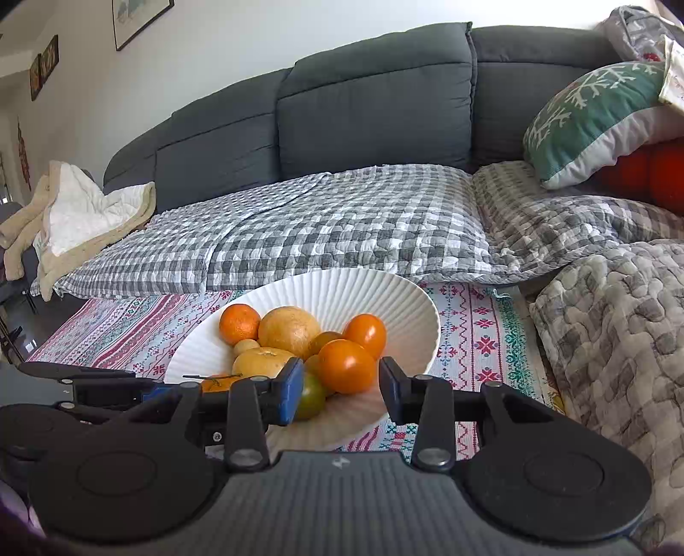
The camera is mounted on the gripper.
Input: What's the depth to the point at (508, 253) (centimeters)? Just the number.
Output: 28.0
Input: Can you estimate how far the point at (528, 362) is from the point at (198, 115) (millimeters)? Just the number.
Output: 1279
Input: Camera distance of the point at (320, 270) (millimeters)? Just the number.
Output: 321
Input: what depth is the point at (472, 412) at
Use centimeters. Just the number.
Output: 8.7
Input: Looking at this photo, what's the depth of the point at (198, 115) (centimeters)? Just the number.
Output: 100.5
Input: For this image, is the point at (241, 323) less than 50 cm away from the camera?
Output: yes
